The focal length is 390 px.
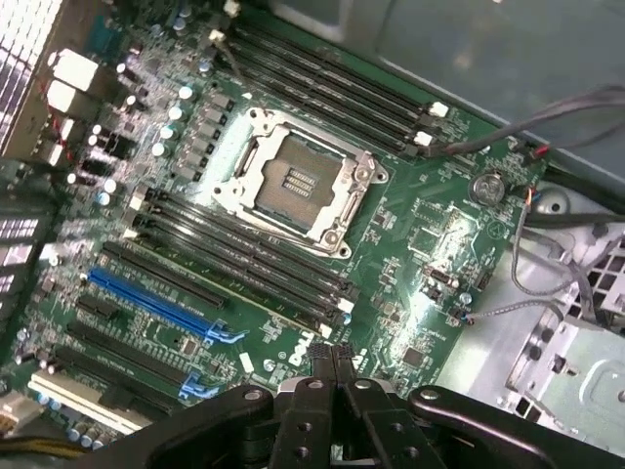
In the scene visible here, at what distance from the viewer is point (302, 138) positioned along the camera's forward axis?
0.26 m

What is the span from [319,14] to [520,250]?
0.696 ft

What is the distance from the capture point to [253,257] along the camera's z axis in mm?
258

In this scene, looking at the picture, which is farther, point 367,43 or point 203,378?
point 203,378

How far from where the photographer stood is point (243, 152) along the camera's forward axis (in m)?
0.25

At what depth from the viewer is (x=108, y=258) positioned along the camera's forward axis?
266mm

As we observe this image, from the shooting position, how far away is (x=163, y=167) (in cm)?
26.2

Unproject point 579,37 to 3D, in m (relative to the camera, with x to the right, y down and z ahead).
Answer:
(0.109, -0.082, 0.155)

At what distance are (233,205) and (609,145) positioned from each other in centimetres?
23.1

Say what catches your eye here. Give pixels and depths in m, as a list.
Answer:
- empty processor socket (293,187): 0.258 m

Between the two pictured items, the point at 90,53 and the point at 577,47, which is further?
the point at 90,53

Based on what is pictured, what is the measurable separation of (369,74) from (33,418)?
13.17 inches

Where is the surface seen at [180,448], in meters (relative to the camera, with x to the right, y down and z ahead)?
(-0.028, 0.044, 0.080)

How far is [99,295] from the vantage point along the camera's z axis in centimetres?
26.8

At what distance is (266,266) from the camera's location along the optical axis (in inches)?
10.20

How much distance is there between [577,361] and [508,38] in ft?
0.51

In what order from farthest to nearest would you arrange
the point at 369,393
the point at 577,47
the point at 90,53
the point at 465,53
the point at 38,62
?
the point at 90,53 > the point at 38,62 > the point at 465,53 > the point at 577,47 > the point at 369,393

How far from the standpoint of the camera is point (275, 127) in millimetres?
252
